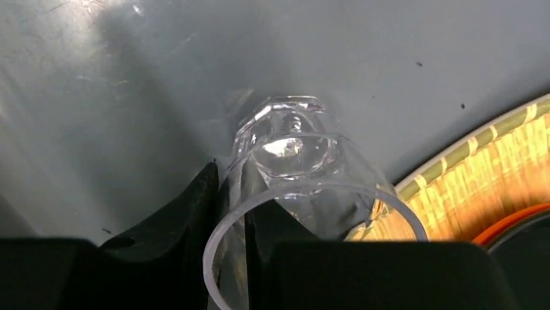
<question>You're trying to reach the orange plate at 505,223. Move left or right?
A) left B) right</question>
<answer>B)</answer>
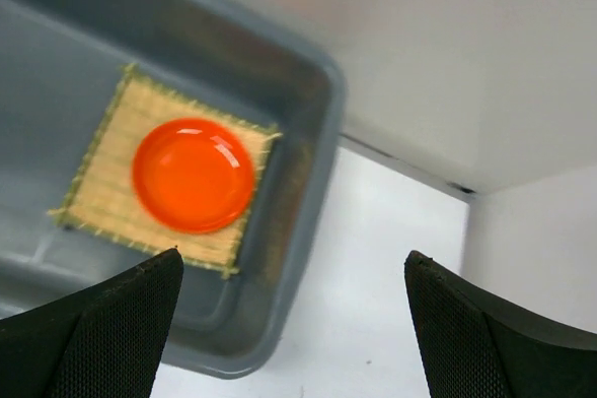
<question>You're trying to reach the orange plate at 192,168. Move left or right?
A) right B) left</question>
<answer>B)</answer>
